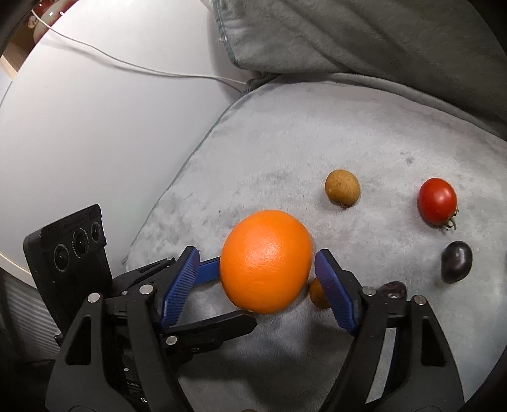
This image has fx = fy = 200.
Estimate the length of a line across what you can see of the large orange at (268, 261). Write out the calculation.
Physical span ≈ 6.0 cm
Endpoints: (222, 247), (309, 274)
Span in pixels = √((309 − 222)² + (274 − 247)²) = 91 px
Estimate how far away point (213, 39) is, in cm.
25.4
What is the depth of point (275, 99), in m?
0.271
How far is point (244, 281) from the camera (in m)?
0.109
